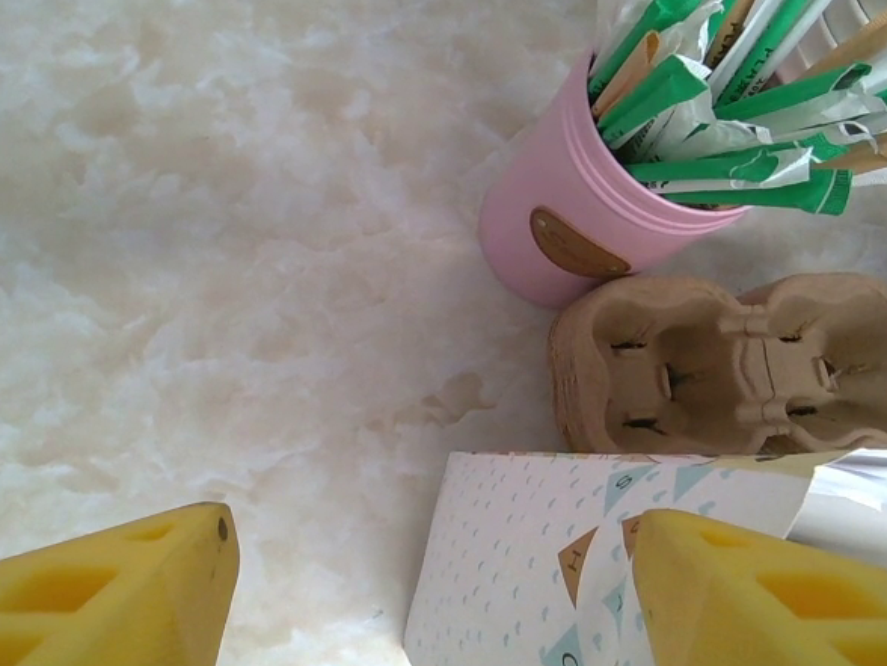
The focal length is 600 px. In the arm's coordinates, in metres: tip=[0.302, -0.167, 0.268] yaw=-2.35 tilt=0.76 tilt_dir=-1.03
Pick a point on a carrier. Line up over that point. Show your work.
Carrier: at (736, 363)
Going straight down, the gripper lands at: (331, 502)
Gap right in the picture: about 0.203 m
Gap up in the picture: about 0.072 m
Picture right, in the arm's axes = (cos(yaw), sin(yaw)) = (cos(-2.35), sin(-2.35)) = (-0.703, -0.711)
Picture up, in the arm's axes = (-sin(yaw), cos(yaw)) = (0.711, -0.703)
Move = gap right * picture right + gap up * picture up = 0.203 * (-0.703, -0.711) + 0.072 * (0.711, -0.703) = (-0.092, -0.195) m
New position = tip + move = (0.302, -0.167) + (-0.092, -0.195) = (0.210, -0.362) m
Distance to move = sqrt((-0.092)^2 + (-0.195)^2) = 0.216 m
Lined up to begin with (within 0.02 m)? 0.216 >= 0.02, so no
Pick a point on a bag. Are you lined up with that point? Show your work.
Bag: at (533, 556)
Going straight down, the gripper lands at: (331, 502)
Gap right in the picture: about 0.054 m
Gap up in the picture: about -0.013 m
Picture right, in the arm's axes = (cos(yaw), sin(yaw)) = (cos(-2.35), sin(-2.35)) = (-0.703, -0.711)
Picture up, in the arm's axes = (-sin(yaw), cos(yaw)) = (0.711, -0.703)
Move = gap right * picture right + gap up * picture up = 0.054 * (-0.703, -0.711) + (-0.013) * (0.711, -0.703) = (-0.047, -0.029) m
New position = tip + move = (0.302, -0.167) + (-0.047, -0.029) = (0.255, -0.196) m
Distance to move = sqrt((-0.047)^2 + (-0.029)^2) = 0.055 m
Lined up (within 0.02 m)? 0.055 >= 0.02, so no
